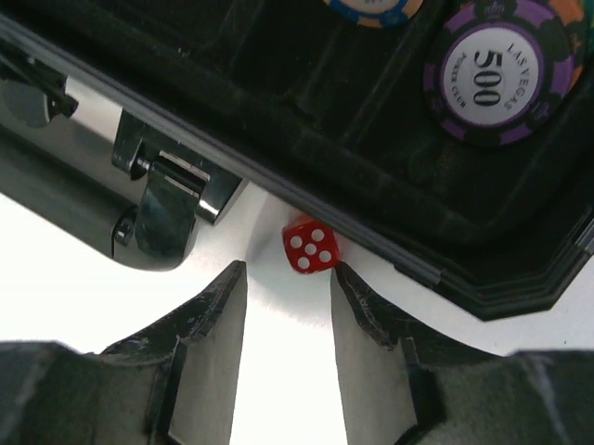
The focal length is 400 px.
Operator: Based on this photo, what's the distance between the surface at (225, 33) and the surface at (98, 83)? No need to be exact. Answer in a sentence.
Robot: The distance from the surface at (225, 33) to the surface at (98, 83) is 4 cm.
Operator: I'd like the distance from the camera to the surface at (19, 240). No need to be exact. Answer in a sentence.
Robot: The distance between the lens and the surface at (19, 240) is 16 cm.
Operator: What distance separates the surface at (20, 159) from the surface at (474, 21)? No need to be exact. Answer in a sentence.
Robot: Measured point to point, the surface at (20, 159) and the surface at (474, 21) are 15 cm apart.
